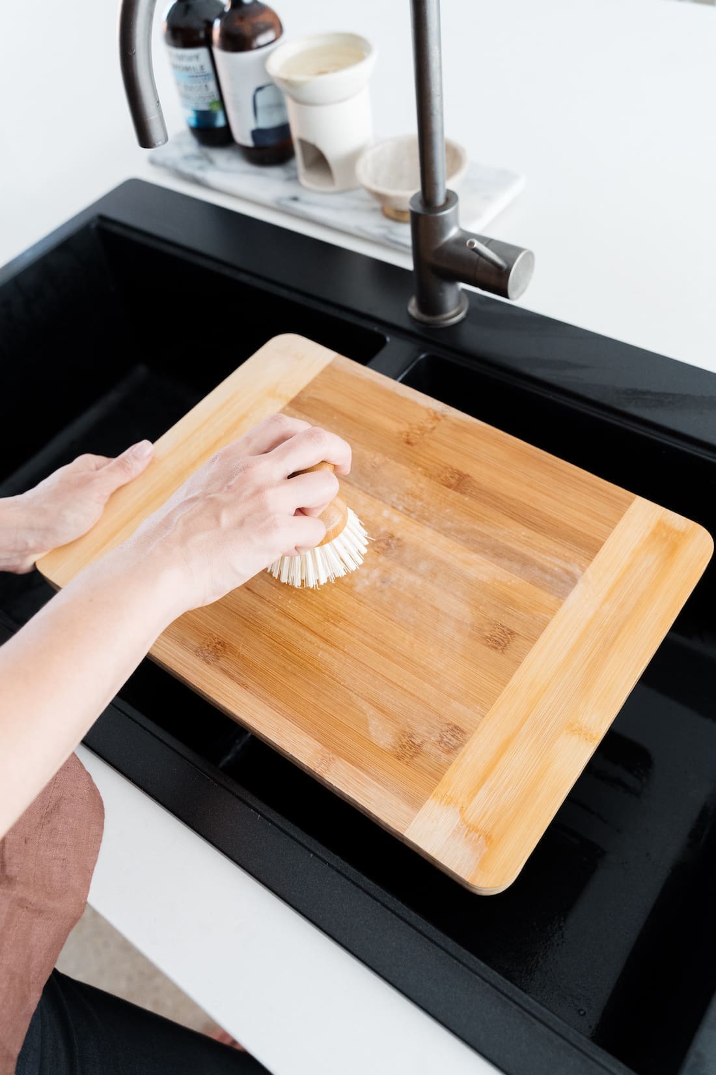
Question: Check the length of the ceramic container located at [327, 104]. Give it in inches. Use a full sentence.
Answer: From one end to the other, the ceramic container located at [327, 104] is roughly 5.8 inches.

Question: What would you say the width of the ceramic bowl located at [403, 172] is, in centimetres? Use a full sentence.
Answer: A gripper closing on the ceramic bowl located at [403, 172] needs an opening of about 10.5 centimetres.

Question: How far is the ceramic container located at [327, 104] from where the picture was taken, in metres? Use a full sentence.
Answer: The ceramic container located at [327, 104] has a depth from the camera of 1.200 metres.

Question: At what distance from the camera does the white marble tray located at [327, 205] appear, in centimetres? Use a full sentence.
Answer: From the lens, the white marble tray located at [327, 205] is about 127.8 centimetres away.

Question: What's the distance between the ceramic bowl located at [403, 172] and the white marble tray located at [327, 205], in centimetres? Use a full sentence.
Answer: The distance separating the ceramic bowl located at [403, 172] and the white marble tray located at [327, 205] is roughly 8.1 centimetres.

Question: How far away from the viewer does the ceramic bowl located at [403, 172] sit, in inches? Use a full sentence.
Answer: The camera is separated from the ceramic bowl located at [403, 172] by 49.4 inches.

